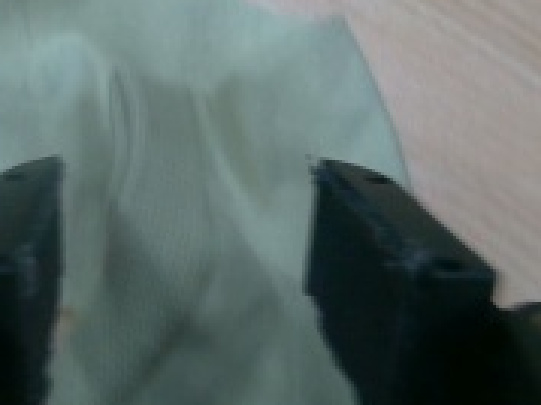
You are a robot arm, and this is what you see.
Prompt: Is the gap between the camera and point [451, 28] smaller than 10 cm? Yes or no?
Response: no

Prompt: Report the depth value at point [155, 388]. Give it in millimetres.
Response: The depth is 95 mm.

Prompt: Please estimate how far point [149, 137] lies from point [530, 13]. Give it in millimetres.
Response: About 96 mm apart.

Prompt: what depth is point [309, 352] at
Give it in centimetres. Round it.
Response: 10 cm, roughly.

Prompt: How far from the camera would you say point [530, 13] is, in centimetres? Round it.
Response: Depth: 16 cm.

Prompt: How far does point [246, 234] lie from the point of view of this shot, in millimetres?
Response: It's 108 mm away.

